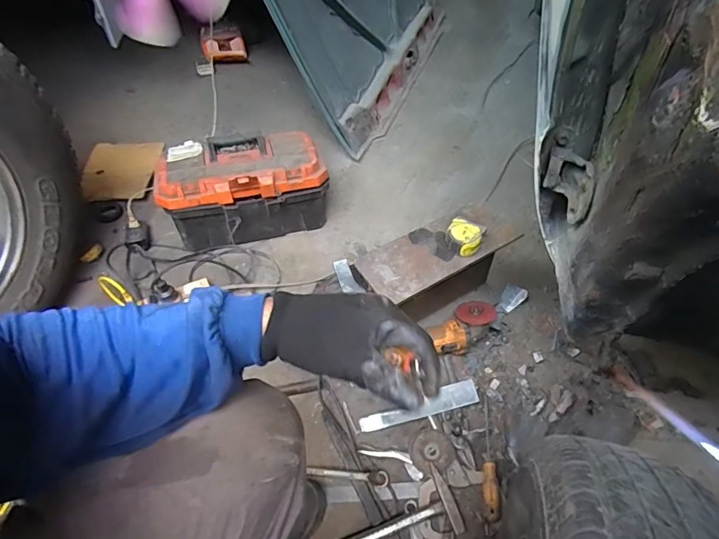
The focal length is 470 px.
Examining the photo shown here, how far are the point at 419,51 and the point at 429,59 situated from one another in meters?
0.074

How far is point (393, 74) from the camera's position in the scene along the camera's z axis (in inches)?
70.35

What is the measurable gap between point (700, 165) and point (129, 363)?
434 mm

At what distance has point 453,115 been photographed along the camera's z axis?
5.711 ft

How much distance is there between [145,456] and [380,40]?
1.747 metres

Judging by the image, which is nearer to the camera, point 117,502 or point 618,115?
point 117,502

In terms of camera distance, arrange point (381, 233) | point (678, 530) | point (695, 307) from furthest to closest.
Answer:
1. point (381, 233)
2. point (695, 307)
3. point (678, 530)

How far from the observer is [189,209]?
1.134 metres

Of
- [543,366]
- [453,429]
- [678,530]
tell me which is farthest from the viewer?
[543,366]

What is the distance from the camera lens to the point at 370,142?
159.2 centimetres

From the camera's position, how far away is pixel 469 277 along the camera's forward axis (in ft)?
3.567

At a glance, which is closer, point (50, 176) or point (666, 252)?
point (666, 252)

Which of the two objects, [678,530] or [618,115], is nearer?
[678,530]

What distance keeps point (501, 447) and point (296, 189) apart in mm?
748

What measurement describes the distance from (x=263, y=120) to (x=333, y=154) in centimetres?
40.3

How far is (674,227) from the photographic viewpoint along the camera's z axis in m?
0.320

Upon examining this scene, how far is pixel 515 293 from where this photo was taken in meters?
1.118

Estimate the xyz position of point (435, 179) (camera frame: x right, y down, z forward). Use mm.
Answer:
(249, -289, 1489)

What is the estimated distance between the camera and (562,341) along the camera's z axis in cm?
104.9

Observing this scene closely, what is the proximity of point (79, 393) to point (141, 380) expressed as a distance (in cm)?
4.3

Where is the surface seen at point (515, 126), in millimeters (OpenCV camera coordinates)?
(561, -514, 1637)

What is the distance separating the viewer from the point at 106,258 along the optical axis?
1.262 meters

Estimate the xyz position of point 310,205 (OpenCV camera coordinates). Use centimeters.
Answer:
(-12.4, -16.7, 123.6)
